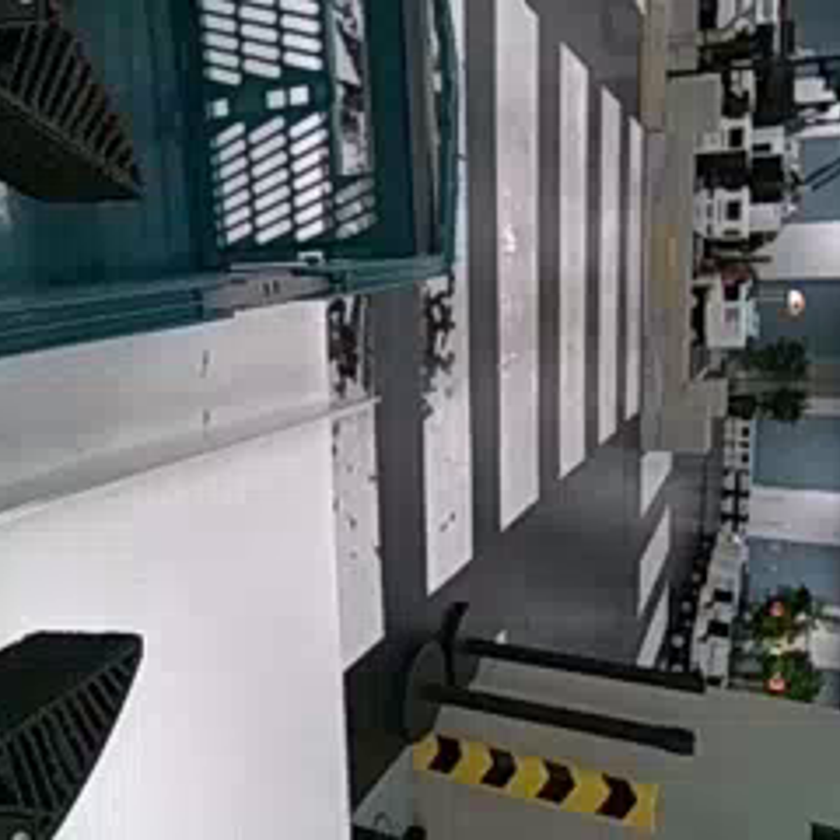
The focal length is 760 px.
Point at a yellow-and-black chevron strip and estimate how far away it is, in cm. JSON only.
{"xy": [547, 782], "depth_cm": 237.0}
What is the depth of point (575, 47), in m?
3.998
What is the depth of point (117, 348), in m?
0.404
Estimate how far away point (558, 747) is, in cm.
255.1
